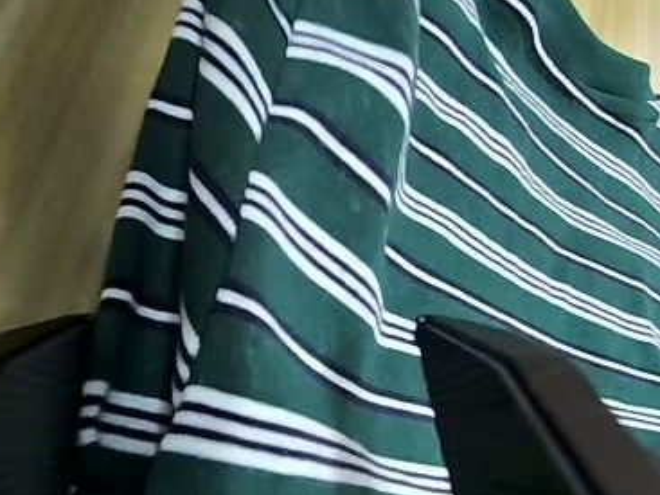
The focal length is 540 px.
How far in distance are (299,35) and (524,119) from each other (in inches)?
4.57

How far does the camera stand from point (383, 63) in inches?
4.88

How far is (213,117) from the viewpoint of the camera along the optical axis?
0.327 ft

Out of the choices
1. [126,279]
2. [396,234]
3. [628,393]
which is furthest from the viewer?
[628,393]

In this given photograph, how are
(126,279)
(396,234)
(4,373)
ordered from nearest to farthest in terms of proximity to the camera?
(4,373) < (126,279) < (396,234)

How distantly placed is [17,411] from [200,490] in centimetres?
3.0

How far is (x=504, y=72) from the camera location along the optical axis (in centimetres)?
22.8

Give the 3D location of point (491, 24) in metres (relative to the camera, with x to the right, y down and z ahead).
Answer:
(0.061, -0.085, 0.225)

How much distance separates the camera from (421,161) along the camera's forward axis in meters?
0.169

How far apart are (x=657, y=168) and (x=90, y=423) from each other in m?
0.304

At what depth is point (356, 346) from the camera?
11.6 centimetres

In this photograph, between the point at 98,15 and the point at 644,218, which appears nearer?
the point at 98,15

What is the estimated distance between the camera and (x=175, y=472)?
82mm

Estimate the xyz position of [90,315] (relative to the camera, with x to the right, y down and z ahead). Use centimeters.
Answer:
(-4.0, 1.2, 8.8)

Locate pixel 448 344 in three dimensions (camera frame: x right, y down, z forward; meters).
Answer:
(0.018, 0.015, 0.085)

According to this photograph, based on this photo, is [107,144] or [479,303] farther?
[479,303]

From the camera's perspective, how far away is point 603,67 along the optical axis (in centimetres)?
26.4

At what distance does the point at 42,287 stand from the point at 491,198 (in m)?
0.142

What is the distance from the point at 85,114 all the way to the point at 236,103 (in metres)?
0.034

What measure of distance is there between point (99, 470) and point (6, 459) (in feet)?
0.057

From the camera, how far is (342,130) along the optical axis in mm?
115

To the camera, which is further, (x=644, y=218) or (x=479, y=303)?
(x=644, y=218)

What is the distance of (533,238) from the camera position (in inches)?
8.01
